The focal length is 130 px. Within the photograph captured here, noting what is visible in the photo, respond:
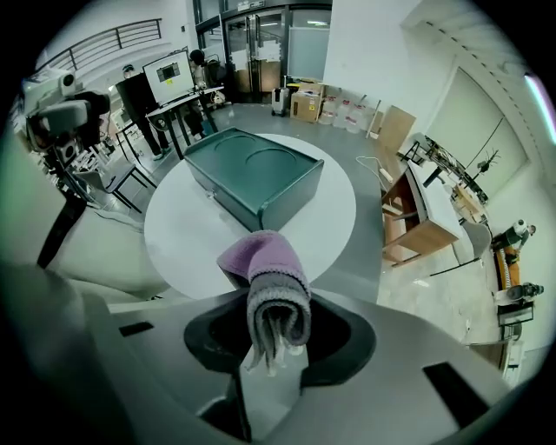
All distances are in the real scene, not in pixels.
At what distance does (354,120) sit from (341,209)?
262.1 centimetres

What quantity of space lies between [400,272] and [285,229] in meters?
1.571

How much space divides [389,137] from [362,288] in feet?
10.118

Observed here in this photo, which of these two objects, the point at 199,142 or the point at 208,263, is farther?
the point at 199,142

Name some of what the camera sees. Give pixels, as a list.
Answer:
- folded purple cloth [265, 268]

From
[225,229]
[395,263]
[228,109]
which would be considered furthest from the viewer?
[228,109]

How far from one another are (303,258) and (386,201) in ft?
4.698

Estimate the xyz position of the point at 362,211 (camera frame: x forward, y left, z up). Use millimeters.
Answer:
(1042, -717, 116)

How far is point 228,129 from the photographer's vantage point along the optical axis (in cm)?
25.3

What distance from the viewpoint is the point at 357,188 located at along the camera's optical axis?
1.185 metres

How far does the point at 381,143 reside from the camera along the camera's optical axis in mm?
2054

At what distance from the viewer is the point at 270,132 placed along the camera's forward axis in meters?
1.752

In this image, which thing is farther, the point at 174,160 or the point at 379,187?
the point at 174,160

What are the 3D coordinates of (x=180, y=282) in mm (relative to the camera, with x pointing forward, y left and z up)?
(160, 153, -88)

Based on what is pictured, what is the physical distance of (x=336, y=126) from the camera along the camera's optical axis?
79.33 inches

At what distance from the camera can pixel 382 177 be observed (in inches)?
55.37

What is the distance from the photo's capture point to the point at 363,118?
1710 millimetres

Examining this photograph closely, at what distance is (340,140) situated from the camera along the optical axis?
67.45 inches
